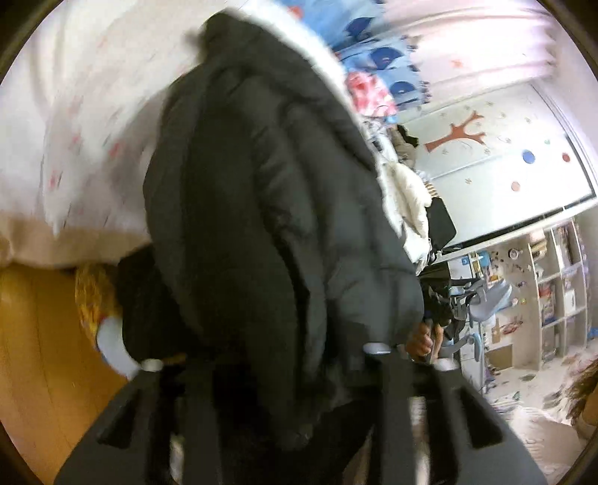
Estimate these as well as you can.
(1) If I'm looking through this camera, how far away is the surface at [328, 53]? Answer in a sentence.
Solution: Seen from the camera, the surface at [328, 53] lies at a depth of 83.4 centimeters.
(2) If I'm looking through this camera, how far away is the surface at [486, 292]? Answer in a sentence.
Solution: Seen from the camera, the surface at [486, 292] lies at a depth of 106.5 centimeters.
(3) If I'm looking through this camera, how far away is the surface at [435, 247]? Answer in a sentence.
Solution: Seen from the camera, the surface at [435, 247] lies at a depth of 151.6 centimeters.
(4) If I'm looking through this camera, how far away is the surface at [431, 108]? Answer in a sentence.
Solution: Seen from the camera, the surface at [431, 108] lies at a depth of 155.1 centimeters.
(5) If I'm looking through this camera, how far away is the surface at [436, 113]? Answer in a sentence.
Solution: Seen from the camera, the surface at [436, 113] lies at a depth of 159.3 centimeters.
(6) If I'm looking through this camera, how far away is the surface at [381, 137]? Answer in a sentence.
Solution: Seen from the camera, the surface at [381, 137] lies at a depth of 112.3 centimeters.
